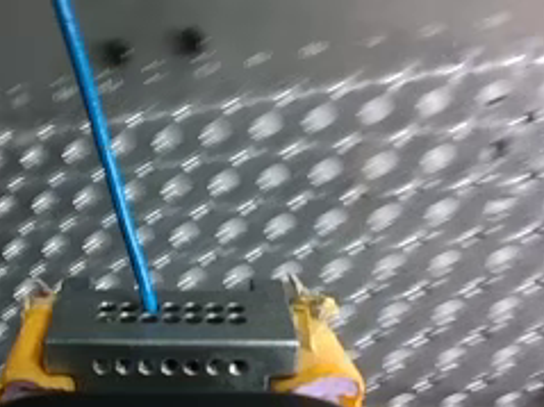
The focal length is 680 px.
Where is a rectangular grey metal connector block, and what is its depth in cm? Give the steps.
Position in the image: (215, 344)
Opposite edges: (46, 335), (294, 335)
Size in the image = 294 − 46 = 248 px
Physical size ≈ 4.1 cm
Distance from the camera = focal length × physical size / size in the image = 680 × 4.1 / 248 = 11.2 cm
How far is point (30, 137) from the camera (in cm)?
29.9
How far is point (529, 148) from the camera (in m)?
0.259
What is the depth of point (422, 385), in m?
0.301
